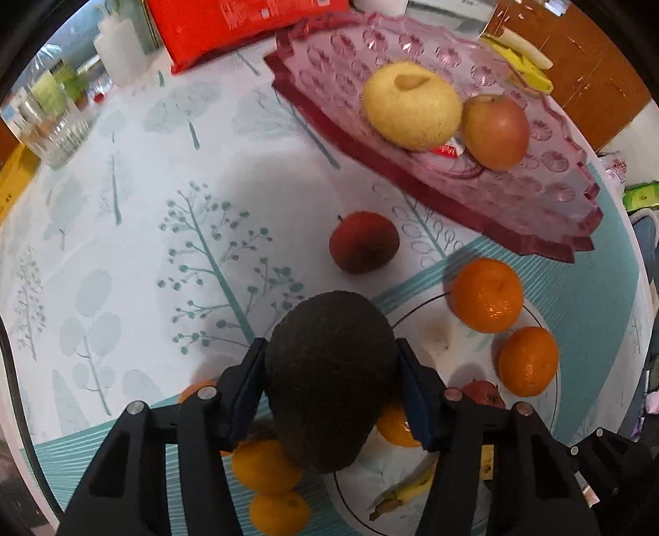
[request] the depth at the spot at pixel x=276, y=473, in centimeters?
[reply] 8.9 cm
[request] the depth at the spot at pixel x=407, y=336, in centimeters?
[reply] 14.0 cm
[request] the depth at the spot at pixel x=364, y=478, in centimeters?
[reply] 11.2 cm
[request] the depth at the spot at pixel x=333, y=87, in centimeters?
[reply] 15.6 cm
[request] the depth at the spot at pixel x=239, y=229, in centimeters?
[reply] 15.1 cm
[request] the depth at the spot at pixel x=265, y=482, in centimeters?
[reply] 8.7 cm
